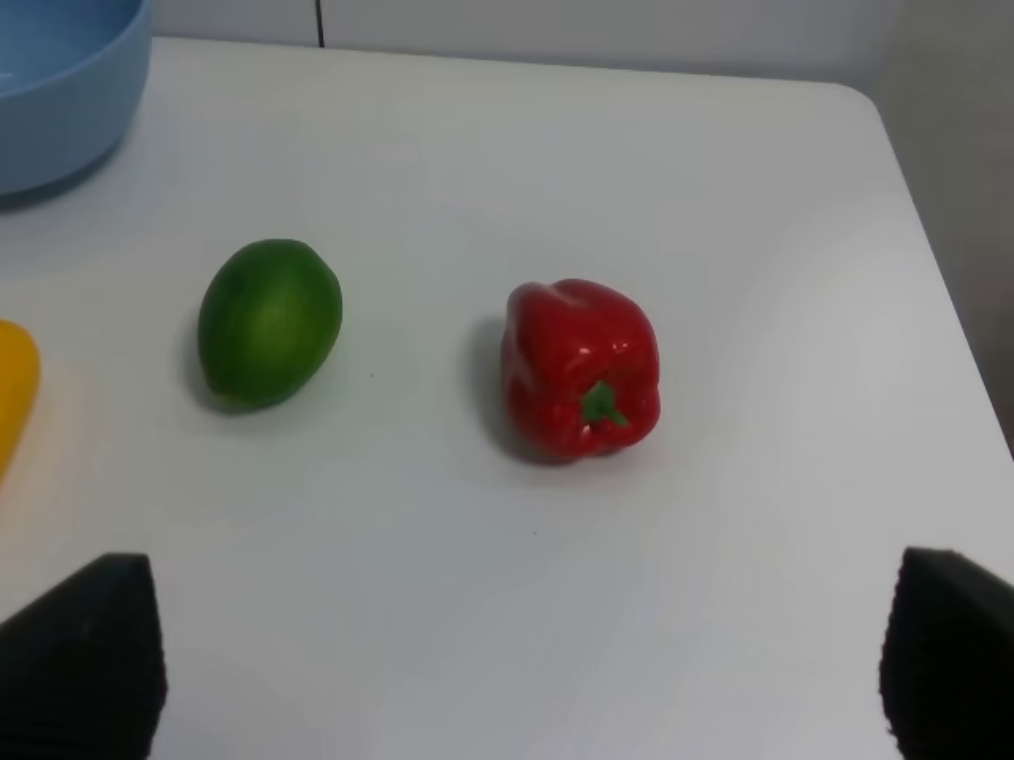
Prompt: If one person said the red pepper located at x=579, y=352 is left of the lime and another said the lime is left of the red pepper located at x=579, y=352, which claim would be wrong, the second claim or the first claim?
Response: the first claim

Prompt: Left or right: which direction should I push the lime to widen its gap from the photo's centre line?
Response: left

